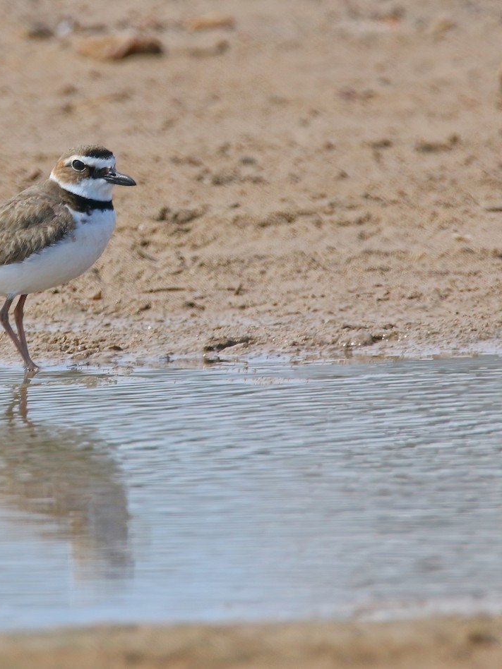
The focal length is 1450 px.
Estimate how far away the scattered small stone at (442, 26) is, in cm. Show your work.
Endpoints: (429, 36), (451, 18)
Real size ≈ 27.5 cm
Apparent size = √((451 − 429)² + (36 − 18)²) = 28 px
Depth = focal length × real size ÷ apparent size = 1450 × 27.5 ÷ 28 = 1424.1 cm
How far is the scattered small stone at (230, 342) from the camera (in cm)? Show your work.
Endpoints: (203, 346), (253, 339)
Real size ≈ 28.9 cm
Apparent size = √((253 − 203)² + (346 − 339)²) = 50 px
Depth = focal length × real size ÷ apparent size = 1450 × 28.9 ÷ 50 = 838.1 cm
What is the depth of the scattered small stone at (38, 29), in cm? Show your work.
Endpoints: (25, 32), (54, 32)
Real size ≈ 27.6 cm
Apparent size = 54 − 25 = 29 px
Depth = focal length × real size ÷ apparent size = 1450 × 27.6 ÷ 29 = 1380.0 cm
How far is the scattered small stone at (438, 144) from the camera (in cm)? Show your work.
Endpoints: (415, 149), (461, 140)
Real size ≈ 37.5 cm
Apparent size = √((461 − 415)² + (149 − 140)²) = 47 px
Depth = focal length × real size ÷ apparent size = 1450 × 37.5 ÷ 47 = 1156.9 cm
